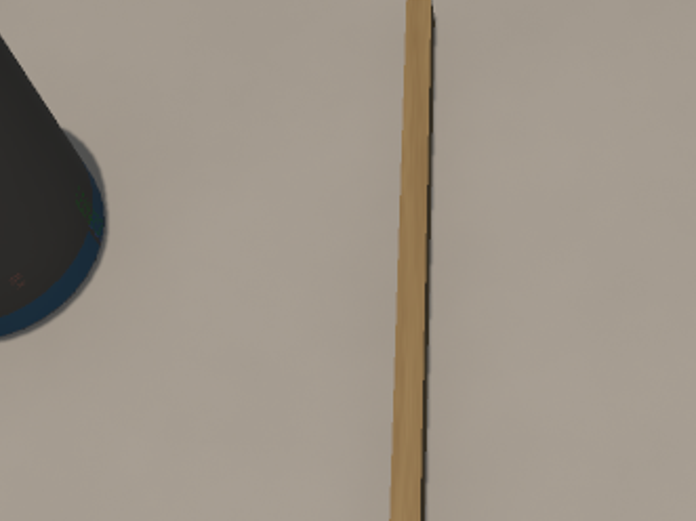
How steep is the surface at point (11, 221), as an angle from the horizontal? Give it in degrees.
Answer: ~90°
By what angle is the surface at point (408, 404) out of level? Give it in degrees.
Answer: ~0°
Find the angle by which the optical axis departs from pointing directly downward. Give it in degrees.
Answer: ~26°
